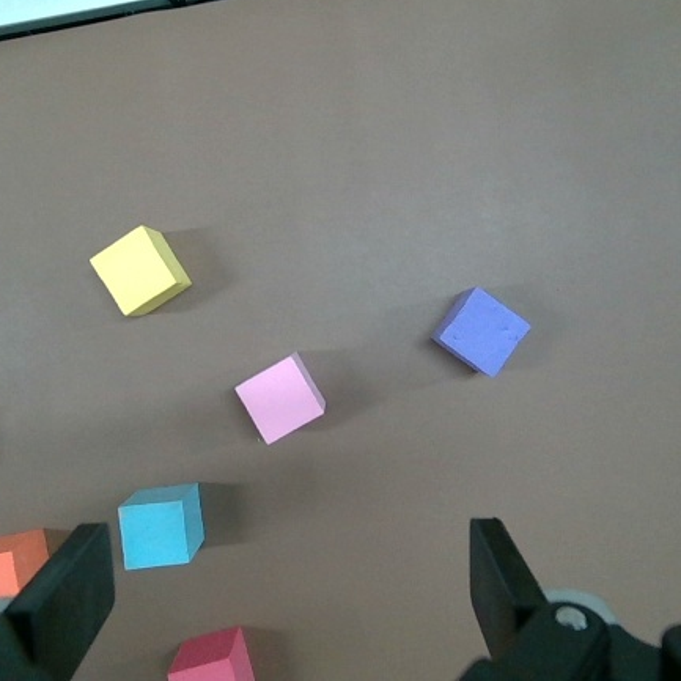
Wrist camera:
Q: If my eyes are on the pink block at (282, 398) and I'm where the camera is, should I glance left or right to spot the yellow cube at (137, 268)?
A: Left.
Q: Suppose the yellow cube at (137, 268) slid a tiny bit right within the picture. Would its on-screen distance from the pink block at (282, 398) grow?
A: No.
